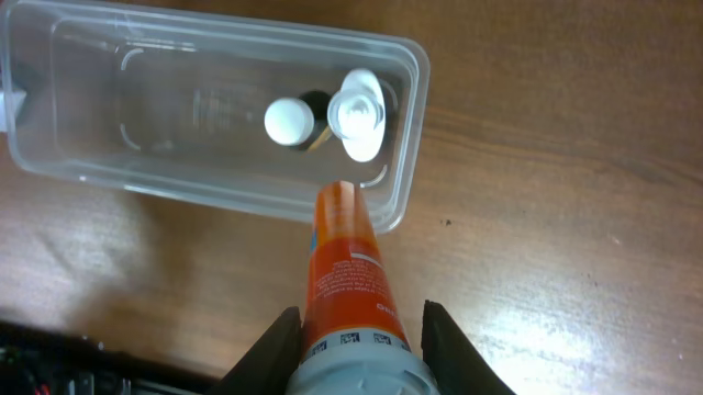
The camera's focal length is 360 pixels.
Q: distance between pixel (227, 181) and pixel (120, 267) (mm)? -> about 175 mm
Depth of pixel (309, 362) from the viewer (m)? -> about 0.075 m
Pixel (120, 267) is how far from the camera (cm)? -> about 41.1 cm
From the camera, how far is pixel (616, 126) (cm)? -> about 31.2 cm
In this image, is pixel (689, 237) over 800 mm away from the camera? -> nope
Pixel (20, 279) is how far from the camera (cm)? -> about 43.2 cm
